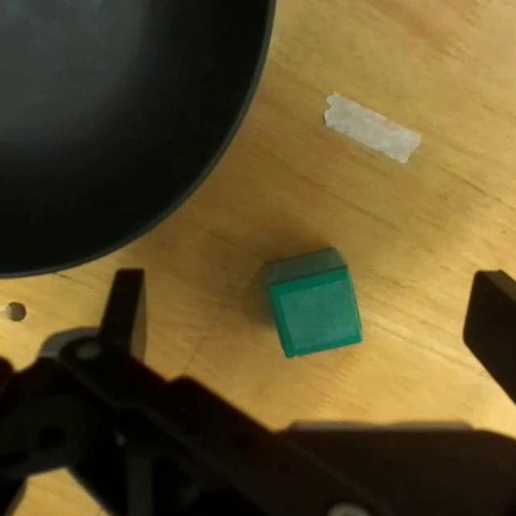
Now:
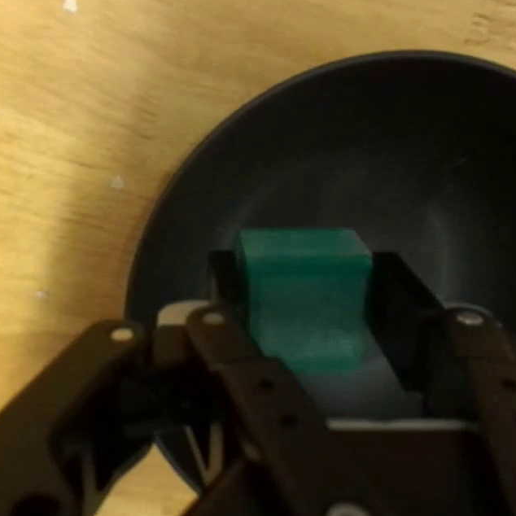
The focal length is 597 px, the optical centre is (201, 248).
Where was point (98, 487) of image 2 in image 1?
on the gripper
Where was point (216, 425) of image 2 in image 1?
on the gripper
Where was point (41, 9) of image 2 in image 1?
out of view
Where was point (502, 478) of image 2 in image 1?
on the gripper
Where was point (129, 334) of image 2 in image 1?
on the gripper
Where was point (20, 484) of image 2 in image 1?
on the gripper
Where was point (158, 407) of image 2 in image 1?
on the gripper
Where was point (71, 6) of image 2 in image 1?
out of view
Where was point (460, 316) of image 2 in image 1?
on the gripper
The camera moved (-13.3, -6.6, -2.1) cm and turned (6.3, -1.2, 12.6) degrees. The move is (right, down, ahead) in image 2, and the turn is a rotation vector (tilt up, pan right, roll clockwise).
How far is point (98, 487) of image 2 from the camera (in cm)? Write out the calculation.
Match in image 1: it moves with the camera, so can't triangulate
Estimated depth ≈ 10.5 cm
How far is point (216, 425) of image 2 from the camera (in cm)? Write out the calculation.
Match in image 1: it moves with the camera, so can't triangulate
Estimated depth ≈ 10.4 cm
